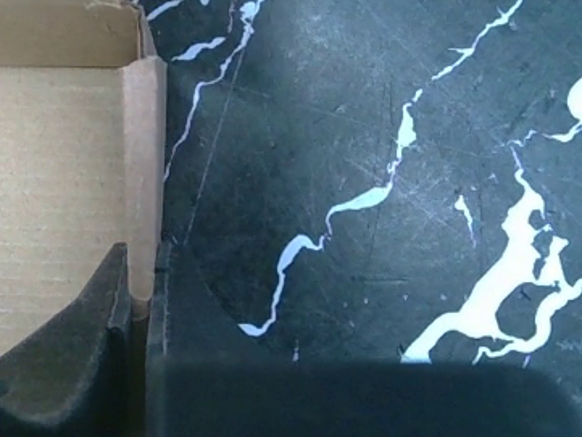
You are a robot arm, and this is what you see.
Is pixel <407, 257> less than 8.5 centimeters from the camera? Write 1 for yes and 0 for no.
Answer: 0
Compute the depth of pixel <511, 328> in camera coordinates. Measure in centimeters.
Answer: roughly 16.4 centimeters
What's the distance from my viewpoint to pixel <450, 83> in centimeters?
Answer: roughly 15.8 centimeters
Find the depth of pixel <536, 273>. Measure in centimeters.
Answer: roughly 16.3 centimeters
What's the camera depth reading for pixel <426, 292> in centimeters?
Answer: roughly 16.3 centimeters
